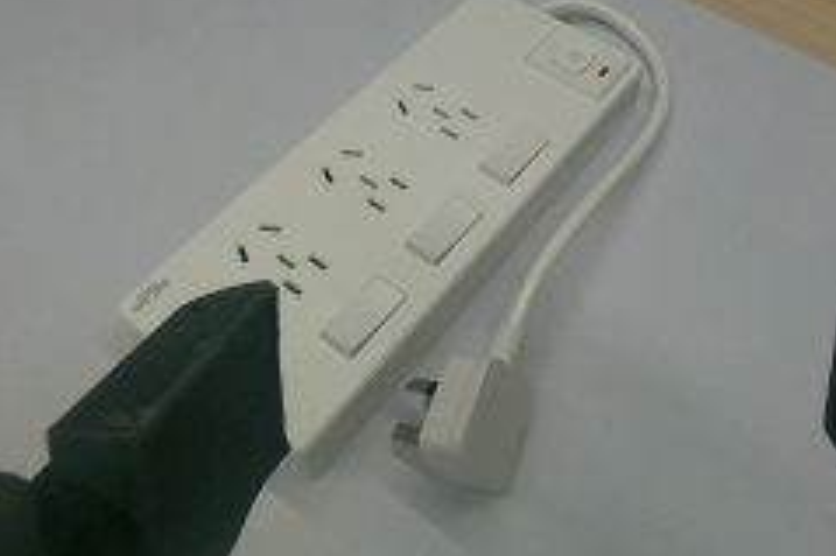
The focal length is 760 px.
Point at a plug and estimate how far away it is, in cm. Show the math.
Position in the image: (463, 445)
Opposite edges: (446, 481), (481, 359)
Size in the image = √((481 - 446)² + (481 - 359)²) = 127 px
Physical size ≈ 3.8 cm
Distance = focal length · physical size / size in the image = 760 · 3.8 / 127 = 22.7 cm
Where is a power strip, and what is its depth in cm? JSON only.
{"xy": [390, 211], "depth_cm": 27.6}
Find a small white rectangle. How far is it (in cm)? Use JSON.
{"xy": [456, 215], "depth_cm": 27.5}
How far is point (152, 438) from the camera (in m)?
0.066
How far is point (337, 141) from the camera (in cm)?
29.3
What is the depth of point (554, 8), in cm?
36.2
